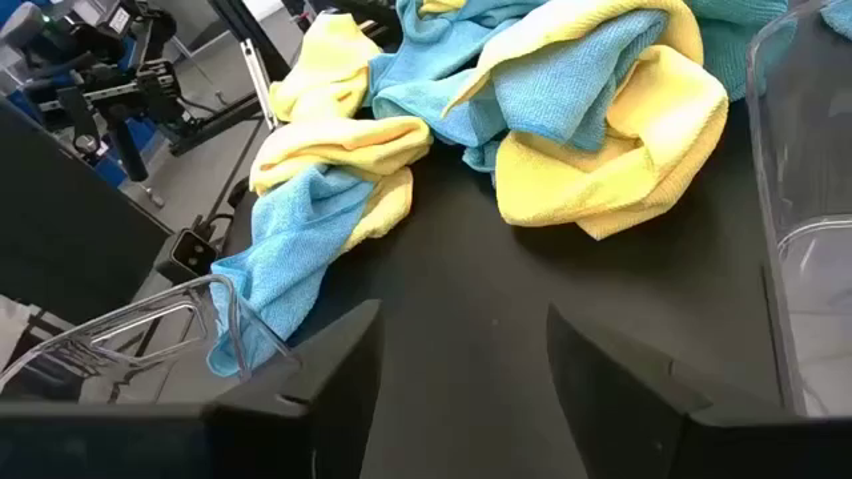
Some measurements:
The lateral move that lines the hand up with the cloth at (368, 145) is 6cm to the left.
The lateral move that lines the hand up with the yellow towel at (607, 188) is 9cm to the right.
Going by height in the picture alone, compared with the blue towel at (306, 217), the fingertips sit lower.
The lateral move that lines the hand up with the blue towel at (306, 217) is 10cm to the left.
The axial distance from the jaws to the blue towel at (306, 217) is 21cm.
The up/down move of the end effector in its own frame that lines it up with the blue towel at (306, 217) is 4cm down.
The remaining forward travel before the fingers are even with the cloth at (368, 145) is 27cm.
